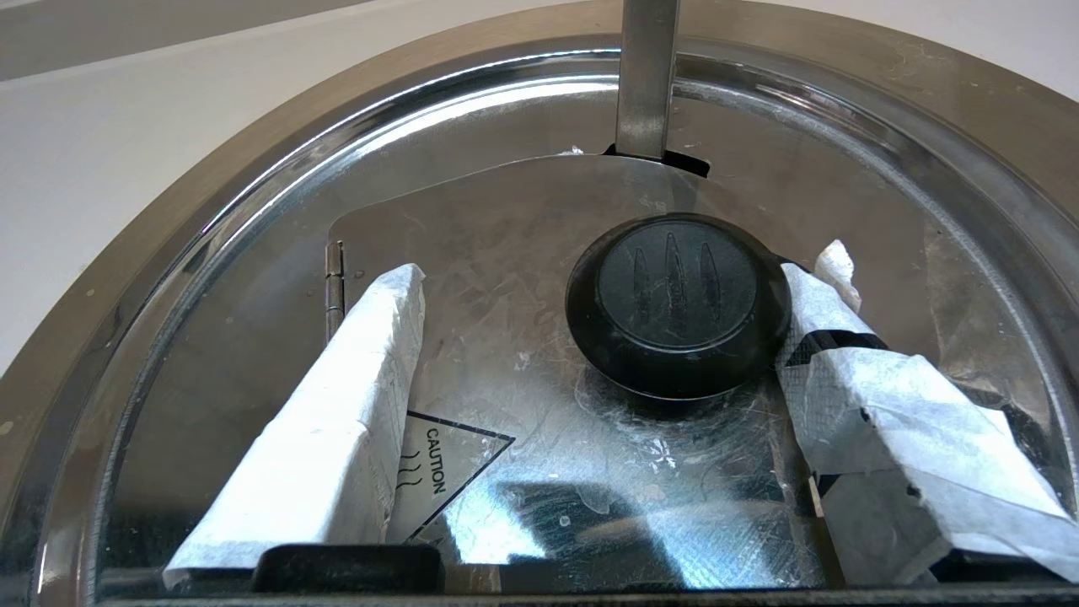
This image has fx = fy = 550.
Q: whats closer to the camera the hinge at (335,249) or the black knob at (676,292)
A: black knob
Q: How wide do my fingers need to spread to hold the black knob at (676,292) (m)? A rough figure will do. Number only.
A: 0.04
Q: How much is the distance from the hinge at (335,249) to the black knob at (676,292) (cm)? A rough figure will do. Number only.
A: 10
